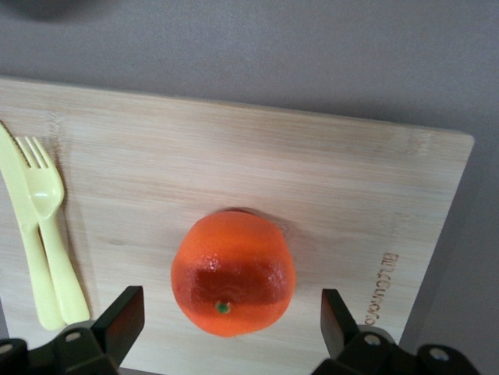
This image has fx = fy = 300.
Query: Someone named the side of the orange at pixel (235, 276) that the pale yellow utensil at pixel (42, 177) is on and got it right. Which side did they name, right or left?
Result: left
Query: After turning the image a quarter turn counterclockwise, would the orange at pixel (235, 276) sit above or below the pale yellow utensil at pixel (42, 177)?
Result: above
